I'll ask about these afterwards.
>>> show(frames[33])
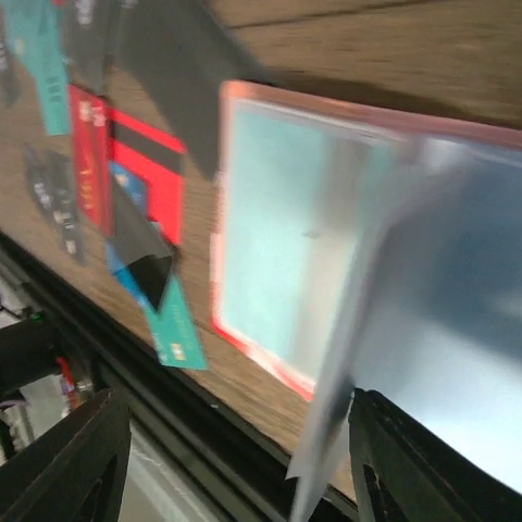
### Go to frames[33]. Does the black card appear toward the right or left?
left

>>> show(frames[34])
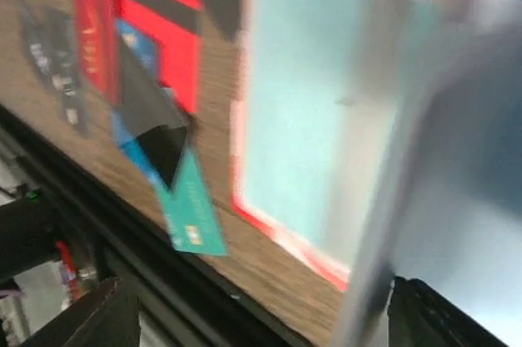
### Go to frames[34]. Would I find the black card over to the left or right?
left

